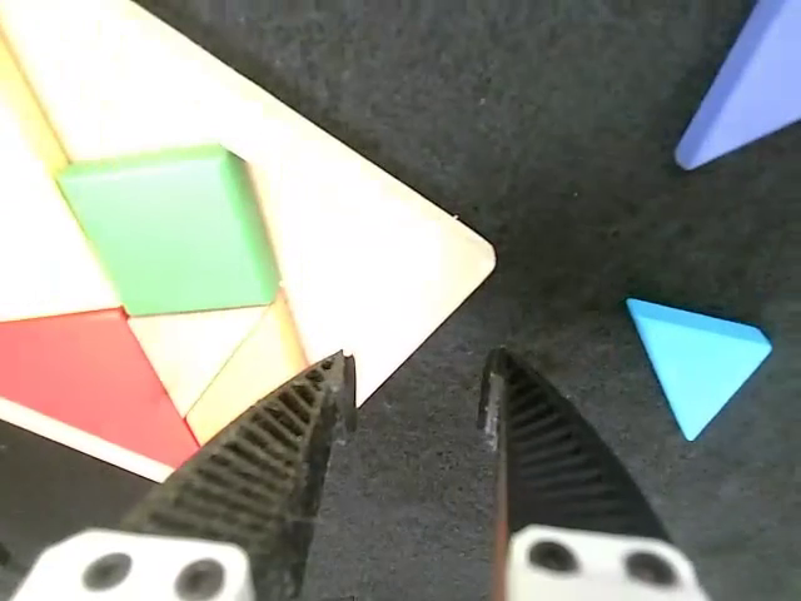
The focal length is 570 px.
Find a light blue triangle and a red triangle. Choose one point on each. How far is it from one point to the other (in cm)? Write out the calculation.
Light blue triangle: at (695, 357), depth ≈ 13.7 cm
Red triangle: at (75, 377), depth ≈ 15.2 cm
Difference in the image plane ≈ 15.7 cm
Depth difference = 15.2 − 13.7 = 1.5 cm
Distance = √(difference in the image plane² + depth difference²) = √(15.7² + 1.5²) = 15.8 cm
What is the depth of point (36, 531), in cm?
20.3
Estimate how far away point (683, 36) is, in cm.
10.3
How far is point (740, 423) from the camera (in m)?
0.164
